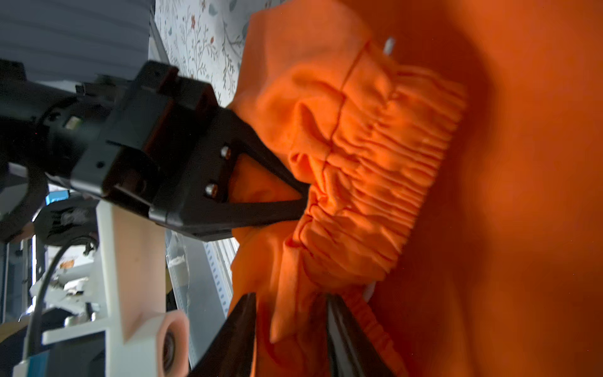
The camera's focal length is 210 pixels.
point (344, 339)-point (293, 115) closer to camera: point (344, 339)
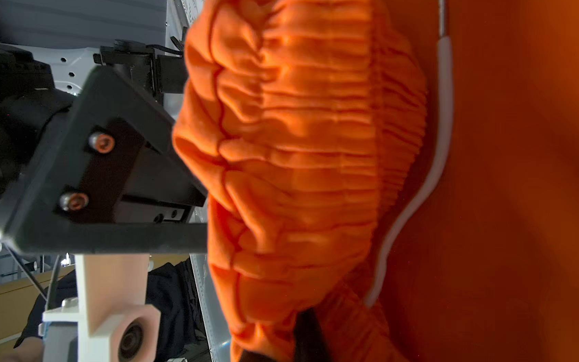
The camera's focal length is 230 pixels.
point (128, 103)-point (334, 159) closer to camera: point (334, 159)
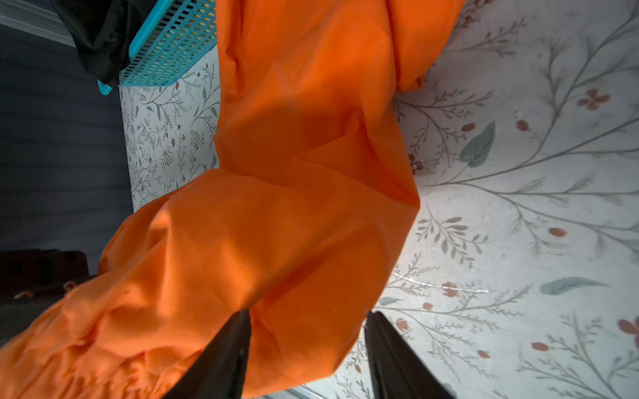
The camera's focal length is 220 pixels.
point (397, 55)-point (389, 349) closer to camera: point (389, 349)
